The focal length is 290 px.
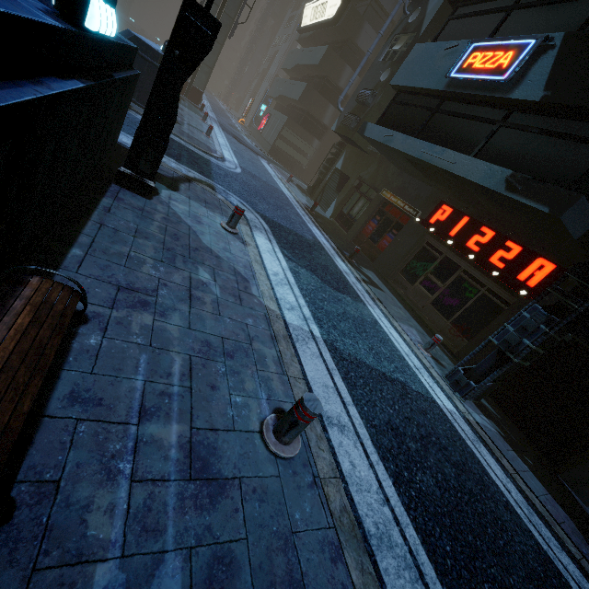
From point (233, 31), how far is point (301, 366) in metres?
28.5

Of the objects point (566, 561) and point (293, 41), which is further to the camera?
point (293, 41)

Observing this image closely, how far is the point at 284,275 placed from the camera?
21.5 ft

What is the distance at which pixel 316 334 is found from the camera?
5.25 metres

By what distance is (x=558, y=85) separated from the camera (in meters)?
6.44

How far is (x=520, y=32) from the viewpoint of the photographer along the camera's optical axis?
8.02 meters

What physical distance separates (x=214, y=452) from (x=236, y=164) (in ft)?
44.9

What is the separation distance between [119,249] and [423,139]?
9822mm

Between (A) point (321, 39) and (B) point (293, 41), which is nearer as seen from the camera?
(A) point (321, 39)

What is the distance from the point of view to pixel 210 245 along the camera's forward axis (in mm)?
5566

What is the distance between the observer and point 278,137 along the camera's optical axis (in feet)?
88.2

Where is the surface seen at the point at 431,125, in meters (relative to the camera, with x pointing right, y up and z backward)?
(4.45, 5.50, -9.59)

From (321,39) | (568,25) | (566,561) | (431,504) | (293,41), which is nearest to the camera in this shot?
(431,504)

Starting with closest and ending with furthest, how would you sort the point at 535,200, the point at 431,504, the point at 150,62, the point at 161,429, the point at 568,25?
the point at 161,429 → the point at 431,504 → the point at 535,200 → the point at 568,25 → the point at 150,62

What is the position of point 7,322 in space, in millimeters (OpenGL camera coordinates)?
(-1884, -184, -1936)

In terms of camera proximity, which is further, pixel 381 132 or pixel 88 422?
pixel 381 132

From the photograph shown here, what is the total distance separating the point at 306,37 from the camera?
29.5 m

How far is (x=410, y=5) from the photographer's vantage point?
14977 millimetres

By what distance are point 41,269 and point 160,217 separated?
324 centimetres

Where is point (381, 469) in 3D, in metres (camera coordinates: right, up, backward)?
(1.04, -2.11, -3.54)

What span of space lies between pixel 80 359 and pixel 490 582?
4724 mm

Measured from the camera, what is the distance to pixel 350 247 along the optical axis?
46.2ft

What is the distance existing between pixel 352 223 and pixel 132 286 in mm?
14253
